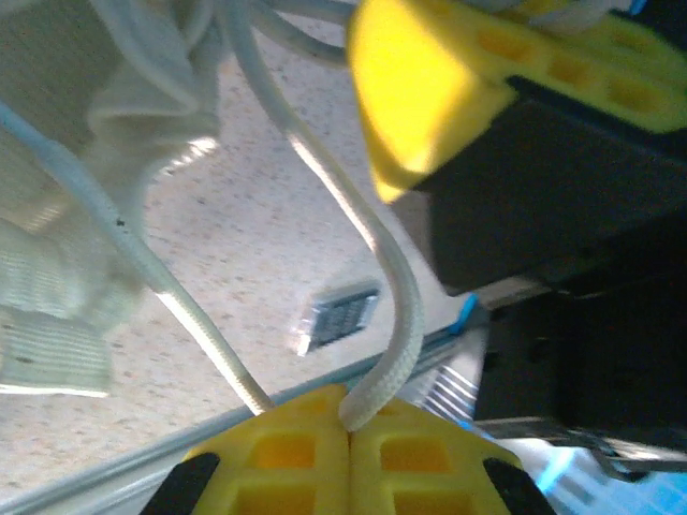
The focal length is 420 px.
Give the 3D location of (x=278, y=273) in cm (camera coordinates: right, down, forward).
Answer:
(-4.4, 1.1, 28.6)

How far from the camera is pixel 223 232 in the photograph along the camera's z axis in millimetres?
233

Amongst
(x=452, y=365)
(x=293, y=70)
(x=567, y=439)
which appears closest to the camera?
(x=567, y=439)

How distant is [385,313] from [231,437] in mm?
395

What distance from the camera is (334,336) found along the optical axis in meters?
0.370

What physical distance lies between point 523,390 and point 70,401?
0.735 feet

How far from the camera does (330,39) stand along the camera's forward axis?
0.717ft

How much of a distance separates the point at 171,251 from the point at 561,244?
18.6cm

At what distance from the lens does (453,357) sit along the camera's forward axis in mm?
762

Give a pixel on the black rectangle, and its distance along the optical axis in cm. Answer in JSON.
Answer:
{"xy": [338, 313], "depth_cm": 35.4}

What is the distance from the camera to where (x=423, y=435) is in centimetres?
7.0

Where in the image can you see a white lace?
(399, 323)

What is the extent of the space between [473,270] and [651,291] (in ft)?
0.114

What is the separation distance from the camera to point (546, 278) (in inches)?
3.77

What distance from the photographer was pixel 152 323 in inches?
9.00

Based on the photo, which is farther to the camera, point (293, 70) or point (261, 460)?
point (293, 70)

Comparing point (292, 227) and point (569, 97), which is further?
point (292, 227)

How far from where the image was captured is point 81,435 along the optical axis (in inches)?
9.10

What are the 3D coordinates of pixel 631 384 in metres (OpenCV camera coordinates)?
(0.053, 0.024, 0.077)
